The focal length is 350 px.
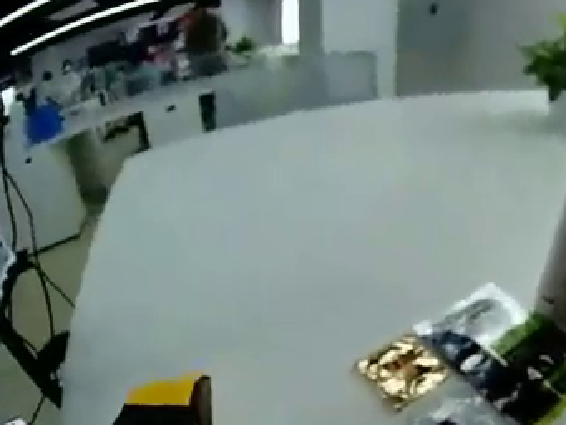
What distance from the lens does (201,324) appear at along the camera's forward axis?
37.7 centimetres

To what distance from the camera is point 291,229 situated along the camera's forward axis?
1.695 feet

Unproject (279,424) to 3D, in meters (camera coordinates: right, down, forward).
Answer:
(-0.015, 0.171, 0.254)

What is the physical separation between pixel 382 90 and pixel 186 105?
172.5 cm

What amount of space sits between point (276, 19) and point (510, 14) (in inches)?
130.10

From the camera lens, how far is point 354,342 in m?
0.316

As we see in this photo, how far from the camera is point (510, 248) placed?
38.4cm

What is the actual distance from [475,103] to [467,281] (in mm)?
1031

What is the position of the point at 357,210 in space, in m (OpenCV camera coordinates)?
(0.115, -0.004, 0.534)

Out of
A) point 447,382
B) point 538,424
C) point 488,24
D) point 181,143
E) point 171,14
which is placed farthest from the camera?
point 171,14

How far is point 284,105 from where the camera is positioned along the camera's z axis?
1.328m

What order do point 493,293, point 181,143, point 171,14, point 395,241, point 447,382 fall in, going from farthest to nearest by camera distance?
point 171,14, point 181,143, point 395,241, point 493,293, point 447,382

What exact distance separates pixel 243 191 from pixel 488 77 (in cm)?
267.5

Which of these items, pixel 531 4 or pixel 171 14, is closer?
pixel 531 4

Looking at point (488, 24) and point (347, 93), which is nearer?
point (347, 93)

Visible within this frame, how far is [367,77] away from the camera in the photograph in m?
2.003

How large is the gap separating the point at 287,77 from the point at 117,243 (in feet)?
3.196

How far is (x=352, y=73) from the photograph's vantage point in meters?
2.002

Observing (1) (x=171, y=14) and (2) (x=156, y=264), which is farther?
(1) (x=171, y=14)

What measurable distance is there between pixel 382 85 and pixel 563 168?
101.22 inches

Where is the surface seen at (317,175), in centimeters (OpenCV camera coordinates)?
(6.7, -7.2, 68.2)

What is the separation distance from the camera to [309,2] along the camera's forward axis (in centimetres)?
254.0

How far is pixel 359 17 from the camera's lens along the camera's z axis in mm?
2510
